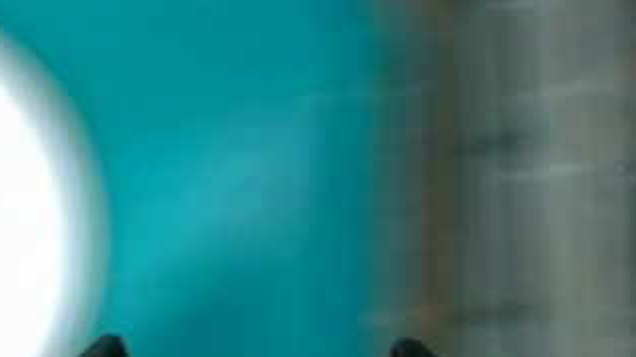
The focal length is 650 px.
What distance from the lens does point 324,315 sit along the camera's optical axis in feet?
0.808

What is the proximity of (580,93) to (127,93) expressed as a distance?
0.581ft

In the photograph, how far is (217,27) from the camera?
25.6 cm

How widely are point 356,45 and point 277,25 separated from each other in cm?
3.3

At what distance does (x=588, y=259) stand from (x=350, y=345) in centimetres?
9.7

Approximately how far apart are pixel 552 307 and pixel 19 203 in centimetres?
20.0

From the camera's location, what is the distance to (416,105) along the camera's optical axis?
0.845 ft

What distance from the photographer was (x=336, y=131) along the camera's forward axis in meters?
0.256

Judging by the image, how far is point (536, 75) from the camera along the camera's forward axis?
0.865ft

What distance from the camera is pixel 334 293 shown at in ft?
0.813

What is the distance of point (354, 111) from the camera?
9.99 inches

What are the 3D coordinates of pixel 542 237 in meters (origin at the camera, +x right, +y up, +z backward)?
(0.084, -0.022, -0.258)

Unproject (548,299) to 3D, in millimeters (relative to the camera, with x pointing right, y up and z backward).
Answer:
(85, -45, -255)

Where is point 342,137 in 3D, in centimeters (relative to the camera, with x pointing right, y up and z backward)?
(0.9, 1.6, -25.4)

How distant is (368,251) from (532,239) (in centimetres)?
6.5

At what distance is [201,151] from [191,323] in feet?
0.210

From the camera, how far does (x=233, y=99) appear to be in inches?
9.95

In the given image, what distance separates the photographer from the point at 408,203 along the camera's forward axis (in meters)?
0.252
